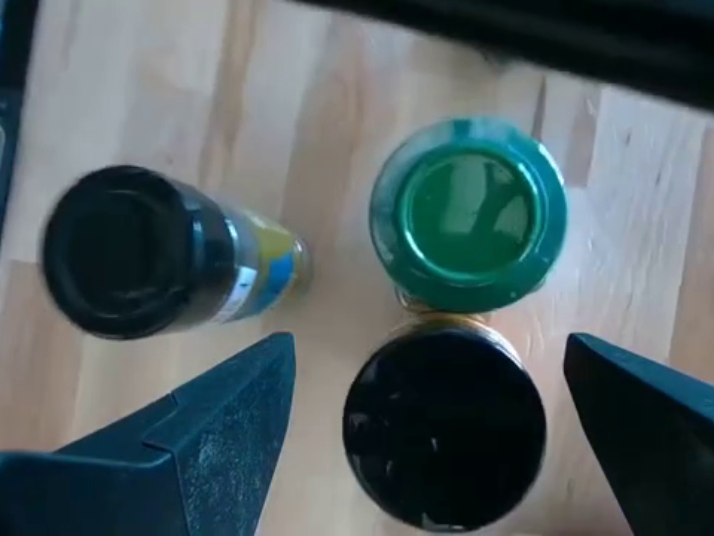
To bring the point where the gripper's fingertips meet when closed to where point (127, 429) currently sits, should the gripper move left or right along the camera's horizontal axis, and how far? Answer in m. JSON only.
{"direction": "left", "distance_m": 0.047}

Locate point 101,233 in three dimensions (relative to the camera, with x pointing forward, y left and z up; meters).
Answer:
(0.122, 0.063, 0.009)

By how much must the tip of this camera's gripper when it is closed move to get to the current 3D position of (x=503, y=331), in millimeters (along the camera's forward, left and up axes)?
(101, -48, -9)

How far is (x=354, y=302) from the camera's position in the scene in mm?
221

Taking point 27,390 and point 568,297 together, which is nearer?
point 568,297

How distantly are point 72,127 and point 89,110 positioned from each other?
1.2 centimetres

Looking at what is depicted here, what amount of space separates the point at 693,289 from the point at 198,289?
0.650ft

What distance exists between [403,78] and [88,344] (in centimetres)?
19.9

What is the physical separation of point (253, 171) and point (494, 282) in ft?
0.515

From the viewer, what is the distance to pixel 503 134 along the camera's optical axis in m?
0.105

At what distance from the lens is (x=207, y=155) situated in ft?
0.769

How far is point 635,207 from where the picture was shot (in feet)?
0.660

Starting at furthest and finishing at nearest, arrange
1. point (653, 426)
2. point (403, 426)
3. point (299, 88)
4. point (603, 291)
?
point (299, 88)
point (603, 291)
point (403, 426)
point (653, 426)

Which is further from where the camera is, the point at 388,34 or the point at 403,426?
the point at 388,34

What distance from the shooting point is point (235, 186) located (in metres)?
0.232

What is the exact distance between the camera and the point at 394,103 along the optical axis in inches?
8.67

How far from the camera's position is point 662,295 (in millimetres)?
198

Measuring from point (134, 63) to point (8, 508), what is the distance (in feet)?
0.824

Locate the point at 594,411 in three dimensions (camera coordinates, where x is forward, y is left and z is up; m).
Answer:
(0.091, -0.046, -0.028)

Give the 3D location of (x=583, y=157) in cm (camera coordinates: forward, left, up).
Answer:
(20.5, -10.0, 4.9)

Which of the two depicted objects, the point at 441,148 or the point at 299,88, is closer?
the point at 441,148

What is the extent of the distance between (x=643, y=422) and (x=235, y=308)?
0.113 metres

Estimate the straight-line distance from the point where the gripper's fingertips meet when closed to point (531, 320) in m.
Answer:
0.116

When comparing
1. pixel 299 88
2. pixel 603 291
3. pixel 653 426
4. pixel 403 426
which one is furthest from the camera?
pixel 299 88

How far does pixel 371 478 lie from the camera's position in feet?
0.339

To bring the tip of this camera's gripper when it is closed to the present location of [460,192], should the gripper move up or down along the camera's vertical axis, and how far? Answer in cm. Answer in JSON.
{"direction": "up", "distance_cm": 3.5}

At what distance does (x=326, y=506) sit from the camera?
0.220m
